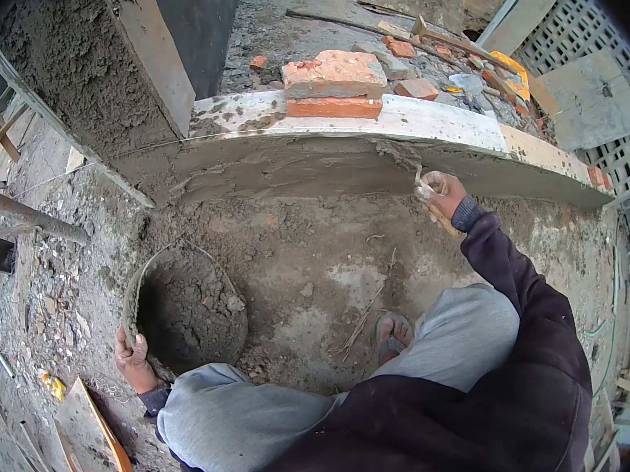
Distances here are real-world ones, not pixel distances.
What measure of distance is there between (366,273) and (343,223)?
14.2cm

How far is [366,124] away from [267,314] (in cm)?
45.4

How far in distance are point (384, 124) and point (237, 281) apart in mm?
463

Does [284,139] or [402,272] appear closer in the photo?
[284,139]

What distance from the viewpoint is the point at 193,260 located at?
0.447 metres

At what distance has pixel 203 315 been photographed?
0.466 metres

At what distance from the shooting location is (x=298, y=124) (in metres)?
0.388

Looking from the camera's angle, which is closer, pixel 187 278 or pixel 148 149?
pixel 148 149

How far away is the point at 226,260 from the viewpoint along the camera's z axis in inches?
23.66

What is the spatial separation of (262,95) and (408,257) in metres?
0.545

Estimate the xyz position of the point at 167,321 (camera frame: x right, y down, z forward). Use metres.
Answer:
(-0.326, 0.186, 0.465)

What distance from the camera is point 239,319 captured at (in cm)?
47.4

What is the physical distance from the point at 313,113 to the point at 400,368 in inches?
16.83

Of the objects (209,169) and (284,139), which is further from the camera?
(209,169)

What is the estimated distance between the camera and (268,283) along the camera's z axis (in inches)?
23.33

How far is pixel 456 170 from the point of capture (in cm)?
53.9

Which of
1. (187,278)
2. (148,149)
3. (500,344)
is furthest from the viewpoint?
(187,278)

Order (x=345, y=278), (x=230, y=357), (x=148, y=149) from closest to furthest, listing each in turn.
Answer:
1. (x=148, y=149)
2. (x=230, y=357)
3. (x=345, y=278)

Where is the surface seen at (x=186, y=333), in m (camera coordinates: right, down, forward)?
(-0.266, 0.202, 0.445)

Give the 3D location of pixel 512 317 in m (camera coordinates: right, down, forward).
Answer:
(0.252, 0.097, 0.232)

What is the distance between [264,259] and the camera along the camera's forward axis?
61.0 cm

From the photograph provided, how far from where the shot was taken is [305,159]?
1.604 feet

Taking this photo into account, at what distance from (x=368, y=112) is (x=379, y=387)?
1.405 feet
